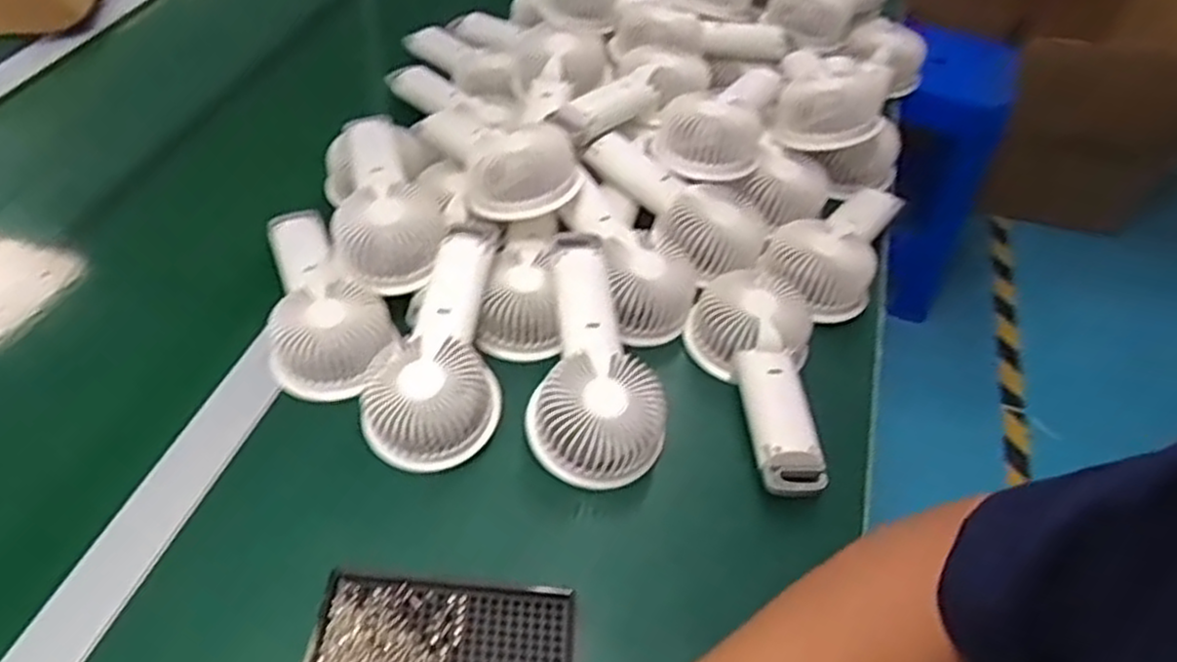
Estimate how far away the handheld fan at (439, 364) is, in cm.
51.8
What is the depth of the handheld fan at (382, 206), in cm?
59.3
